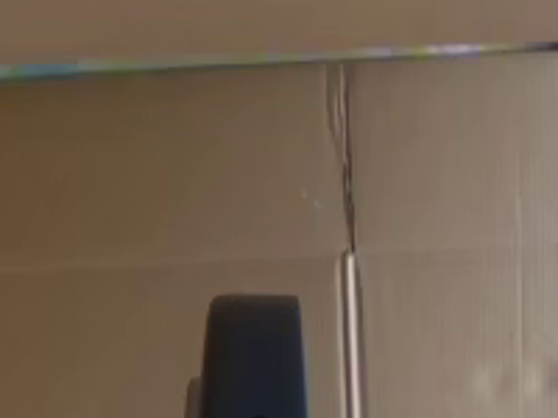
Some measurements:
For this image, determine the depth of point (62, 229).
101 centimetres

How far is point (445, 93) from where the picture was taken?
100 centimetres

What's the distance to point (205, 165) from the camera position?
101 centimetres

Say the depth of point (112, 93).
100 centimetres

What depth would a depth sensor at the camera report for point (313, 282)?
101 centimetres

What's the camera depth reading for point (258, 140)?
100 centimetres

